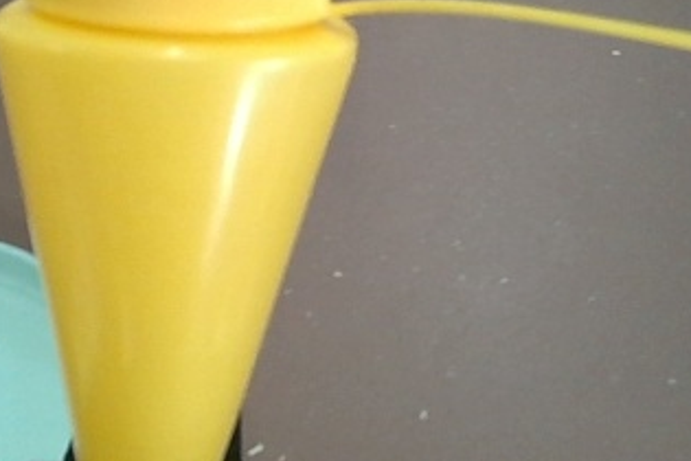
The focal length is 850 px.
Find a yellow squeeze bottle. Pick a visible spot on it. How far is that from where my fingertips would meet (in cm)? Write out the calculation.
Where the fingertips would meet: pixel (168, 438), depth ≈ 16.4 cm
Yellow squeeze bottle: pixel (178, 58), depth ≈ 7.9 cm
Forward = object depth - fingertip depth = 7.9 - 16.4 = -8.5 cm
Right of the fingertips ≈ 0.7 cm
Down from the fingertips ≈ -6.6 cm
Distance = √(forward² + right² + down²) = √((-8.5)² + 0.7² + (-6.6)²) = 10.8 cm
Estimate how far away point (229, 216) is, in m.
0.09
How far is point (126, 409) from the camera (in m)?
0.10
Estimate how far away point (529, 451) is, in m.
0.34
